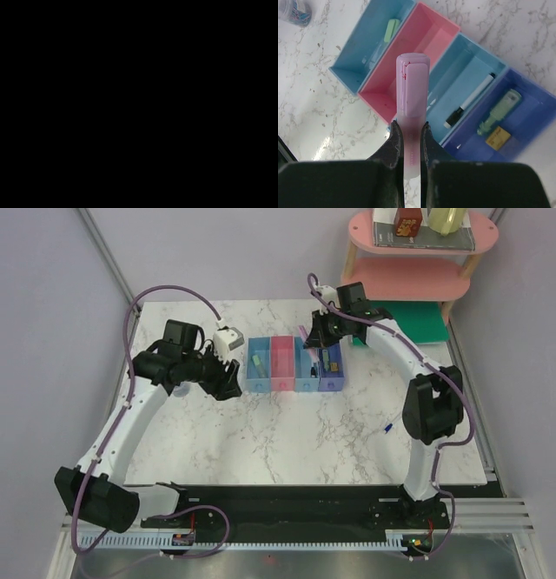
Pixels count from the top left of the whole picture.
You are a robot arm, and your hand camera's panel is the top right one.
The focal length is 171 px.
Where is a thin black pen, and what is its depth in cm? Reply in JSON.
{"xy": [475, 94], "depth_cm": 26.6}
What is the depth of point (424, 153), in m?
0.085
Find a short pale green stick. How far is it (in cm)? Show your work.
Location: (391, 29)
Endpoints: (384, 42), (395, 18)
Apparent span = sqrt((395 - 384)^2 + (42 - 18)^2) = 26 px
Physical span ≈ 4.5 cm
Distance = focal length * physical span / apparent span = 171 * 4.5 / 26 = 29.6 cm
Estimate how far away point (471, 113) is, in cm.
21.0
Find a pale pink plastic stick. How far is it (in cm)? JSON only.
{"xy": [412, 86], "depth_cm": 11.7}
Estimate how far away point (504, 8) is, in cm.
25.9
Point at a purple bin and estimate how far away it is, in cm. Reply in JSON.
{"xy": [530, 117], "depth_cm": 24.0}
